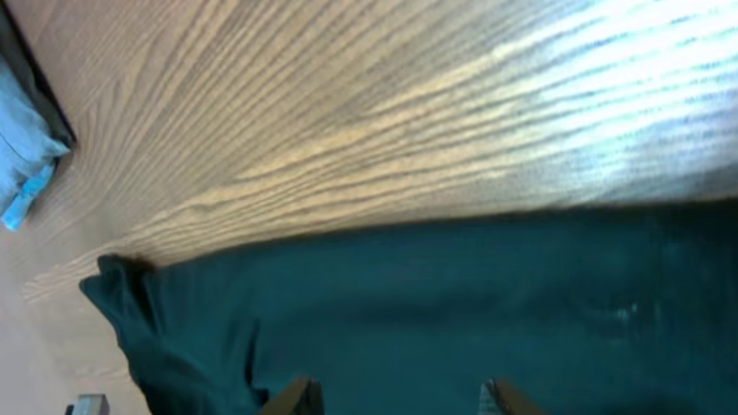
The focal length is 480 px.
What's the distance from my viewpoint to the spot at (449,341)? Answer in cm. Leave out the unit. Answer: 25.4
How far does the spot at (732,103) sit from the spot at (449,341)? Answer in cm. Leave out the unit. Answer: 16.8
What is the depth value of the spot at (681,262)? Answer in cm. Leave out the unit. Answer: 16.9
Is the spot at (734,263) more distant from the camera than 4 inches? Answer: yes
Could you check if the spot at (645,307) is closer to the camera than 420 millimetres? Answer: yes
